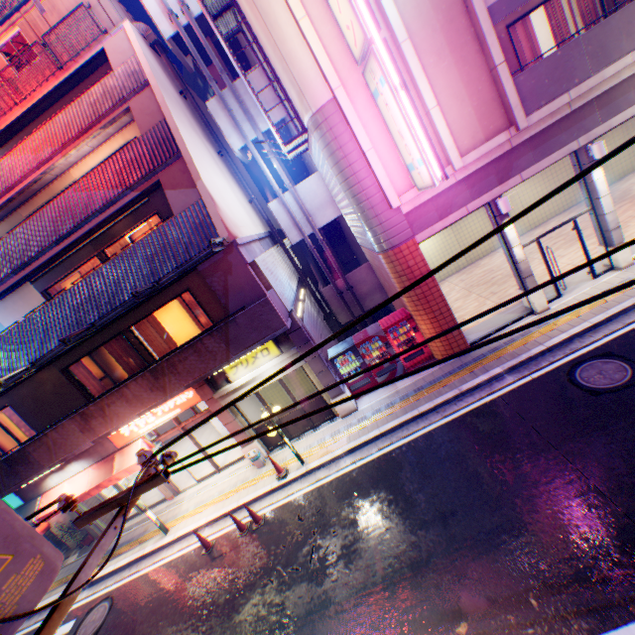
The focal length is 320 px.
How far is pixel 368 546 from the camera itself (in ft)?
23.9

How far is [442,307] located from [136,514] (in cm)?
1543

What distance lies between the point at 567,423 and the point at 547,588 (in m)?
3.51

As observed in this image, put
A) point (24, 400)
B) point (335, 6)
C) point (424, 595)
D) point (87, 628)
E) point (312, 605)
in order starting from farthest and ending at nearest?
1. point (24, 400)
2. point (87, 628)
3. point (335, 6)
4. point (312, 605)
5. point (424, 595)

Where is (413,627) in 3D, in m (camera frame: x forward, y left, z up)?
(5.59, -1.69, -5.46)

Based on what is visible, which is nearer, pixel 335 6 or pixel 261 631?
pixel 261 631

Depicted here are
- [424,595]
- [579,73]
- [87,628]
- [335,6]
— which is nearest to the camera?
[424,595]

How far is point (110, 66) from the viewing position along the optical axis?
13.8 metres

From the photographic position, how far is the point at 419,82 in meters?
8.47

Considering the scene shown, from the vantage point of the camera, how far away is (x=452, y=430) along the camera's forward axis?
8820mm

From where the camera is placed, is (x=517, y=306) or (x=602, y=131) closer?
(x=602, y=131)

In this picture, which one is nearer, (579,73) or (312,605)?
(312,605)

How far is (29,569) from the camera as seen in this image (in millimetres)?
1806

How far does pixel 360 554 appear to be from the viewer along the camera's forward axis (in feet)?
23.7

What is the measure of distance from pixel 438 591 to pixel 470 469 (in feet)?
8.64

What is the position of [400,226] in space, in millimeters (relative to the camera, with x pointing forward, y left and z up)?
(9812, -2560, 2806)

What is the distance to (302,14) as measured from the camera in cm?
801

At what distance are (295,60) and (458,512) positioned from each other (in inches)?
469

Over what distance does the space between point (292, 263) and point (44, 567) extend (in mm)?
15399

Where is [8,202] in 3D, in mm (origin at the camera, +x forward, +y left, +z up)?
(12570, 12236, 4537)

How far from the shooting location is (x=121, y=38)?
12570mm

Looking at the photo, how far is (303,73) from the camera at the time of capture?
8703mm

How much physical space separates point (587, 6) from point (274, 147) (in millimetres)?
12690
